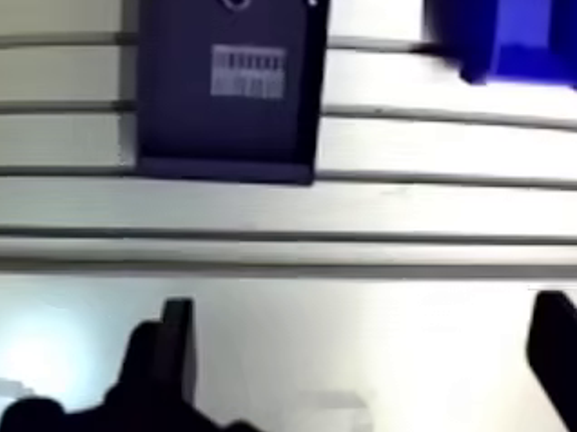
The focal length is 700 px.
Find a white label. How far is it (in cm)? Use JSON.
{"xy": [249, 71], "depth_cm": 47.8}
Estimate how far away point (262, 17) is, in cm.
46.3
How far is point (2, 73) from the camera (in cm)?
47.9
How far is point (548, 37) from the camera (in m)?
0.470
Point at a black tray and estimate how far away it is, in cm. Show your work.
Location: (233, 122)
Endpoints: (139, 26), (327, 35)
Span in pixels = sqrt((327 - 139)**2 + (35 - 26)**2) = 188 px
Actual span ~ 12.7 cm
Distance from the camera = focal length * actual span / span in pixels = 700 * 12.7 / 188 = 47.3 cm
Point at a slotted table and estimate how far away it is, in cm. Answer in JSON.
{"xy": [22, 211], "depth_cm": 52.1}
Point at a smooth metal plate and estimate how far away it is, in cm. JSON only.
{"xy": [385, 322], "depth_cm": 55.5}
